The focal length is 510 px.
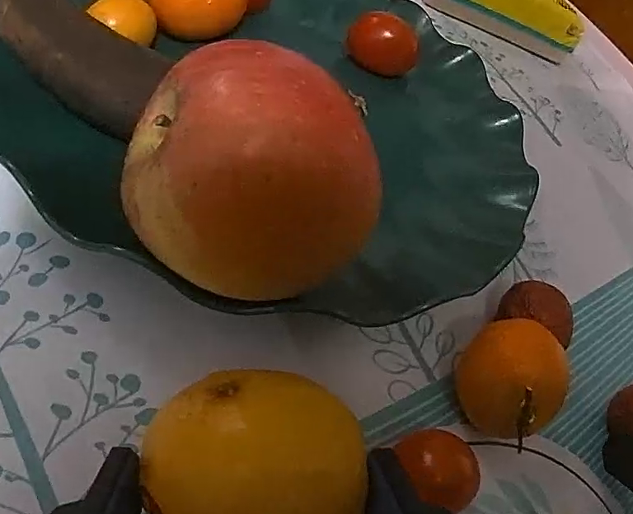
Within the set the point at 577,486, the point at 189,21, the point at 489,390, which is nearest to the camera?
the point at 489,390

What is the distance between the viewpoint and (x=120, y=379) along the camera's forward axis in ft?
0.439

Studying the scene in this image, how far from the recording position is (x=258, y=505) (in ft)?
0.286

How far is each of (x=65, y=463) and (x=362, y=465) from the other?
0.079m

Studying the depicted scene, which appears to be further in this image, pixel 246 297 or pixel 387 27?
pixel 387 27

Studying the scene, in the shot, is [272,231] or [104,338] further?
[104,338]

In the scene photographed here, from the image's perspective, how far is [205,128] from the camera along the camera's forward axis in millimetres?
104

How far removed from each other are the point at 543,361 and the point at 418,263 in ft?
0.182

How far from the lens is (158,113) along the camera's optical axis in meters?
0.117

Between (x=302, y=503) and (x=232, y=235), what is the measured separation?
0.189 feet

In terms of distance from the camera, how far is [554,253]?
0.776 ft

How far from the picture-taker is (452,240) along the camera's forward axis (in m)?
0.190

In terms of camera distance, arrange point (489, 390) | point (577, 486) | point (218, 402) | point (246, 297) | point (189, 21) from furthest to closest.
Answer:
point (189, 21) > point (577, 486) > point (489, 390) > point (246, 297) > point (218, 402)

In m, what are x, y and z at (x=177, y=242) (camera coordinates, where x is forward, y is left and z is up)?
(0.111, 0.031, 0.004)

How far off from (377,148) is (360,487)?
0.502 feet

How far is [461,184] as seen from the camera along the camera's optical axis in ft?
0.711

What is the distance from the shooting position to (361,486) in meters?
0.101

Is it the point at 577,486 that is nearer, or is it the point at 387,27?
the point at 577,486

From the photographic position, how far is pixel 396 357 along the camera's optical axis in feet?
0.559

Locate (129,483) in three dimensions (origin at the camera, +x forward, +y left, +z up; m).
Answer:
(0.092, 0.038, -0.046)

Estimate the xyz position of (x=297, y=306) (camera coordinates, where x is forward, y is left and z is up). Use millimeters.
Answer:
(134, 5, -13)

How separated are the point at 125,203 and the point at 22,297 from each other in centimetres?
5.0

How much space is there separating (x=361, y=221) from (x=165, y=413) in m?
0.064
